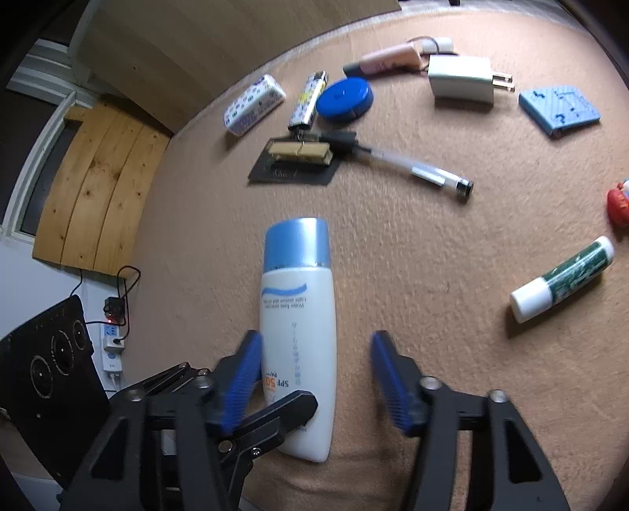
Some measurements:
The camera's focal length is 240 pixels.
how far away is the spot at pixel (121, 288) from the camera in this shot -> Around 16.3 in.
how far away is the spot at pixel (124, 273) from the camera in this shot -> Around 16.1 in.
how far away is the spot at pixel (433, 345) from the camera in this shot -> Around 4.2 in.
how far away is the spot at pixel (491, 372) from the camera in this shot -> Around 3.5 in.
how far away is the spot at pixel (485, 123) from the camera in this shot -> Around 4.2 in.
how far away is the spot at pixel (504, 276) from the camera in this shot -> Around 3.7 in.
